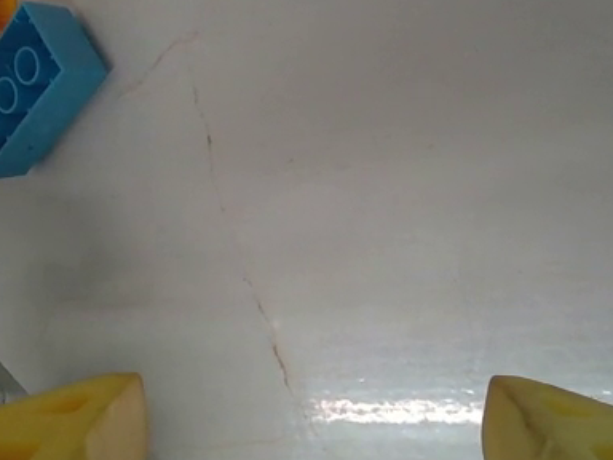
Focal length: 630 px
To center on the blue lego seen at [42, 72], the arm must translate left.
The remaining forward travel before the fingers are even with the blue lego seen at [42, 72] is 0.138 m.
